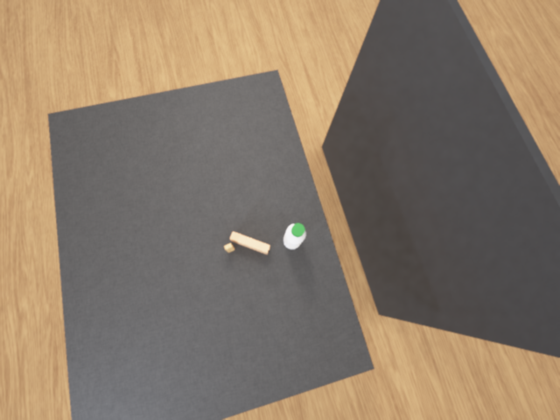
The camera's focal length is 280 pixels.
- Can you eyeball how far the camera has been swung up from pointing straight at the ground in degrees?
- 16 deg
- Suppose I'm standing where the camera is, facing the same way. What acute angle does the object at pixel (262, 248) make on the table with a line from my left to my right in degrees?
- 20 deg
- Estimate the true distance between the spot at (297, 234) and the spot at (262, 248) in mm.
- 134 millimeters
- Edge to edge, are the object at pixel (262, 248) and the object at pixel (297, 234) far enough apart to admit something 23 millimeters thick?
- Yes
